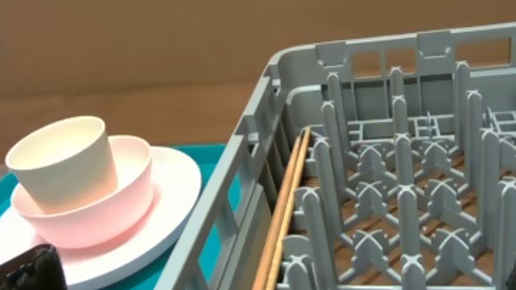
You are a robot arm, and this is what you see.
Is the cup at 60,160 inside 58cm of the manipulator's finger tips? Yes.
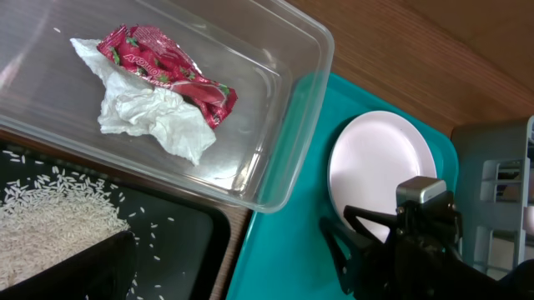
Is the red wrapper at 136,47 inside 50cm of the manipulator's finger tips? Yes.
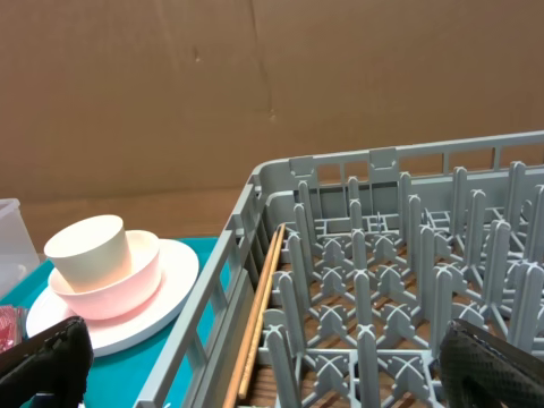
Is the pale pink dish at 102,304 inside 20cm of the manipulator's finger tips? No.
